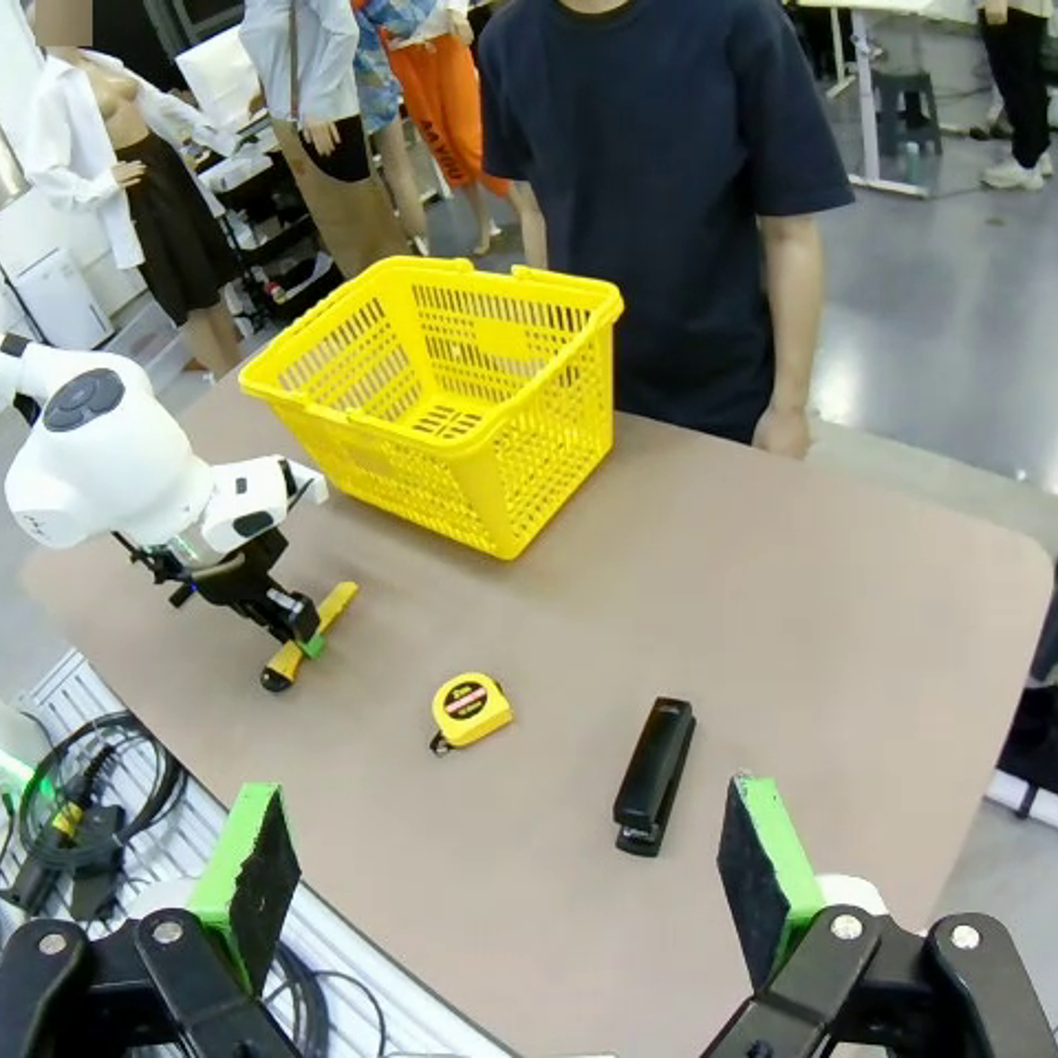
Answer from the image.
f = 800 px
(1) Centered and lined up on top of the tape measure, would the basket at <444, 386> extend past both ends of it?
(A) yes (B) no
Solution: A
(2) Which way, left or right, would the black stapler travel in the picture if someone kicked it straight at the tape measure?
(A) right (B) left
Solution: B
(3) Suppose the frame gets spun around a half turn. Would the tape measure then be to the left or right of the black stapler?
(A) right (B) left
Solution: A
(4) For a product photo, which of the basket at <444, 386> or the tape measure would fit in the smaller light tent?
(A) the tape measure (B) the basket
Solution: A
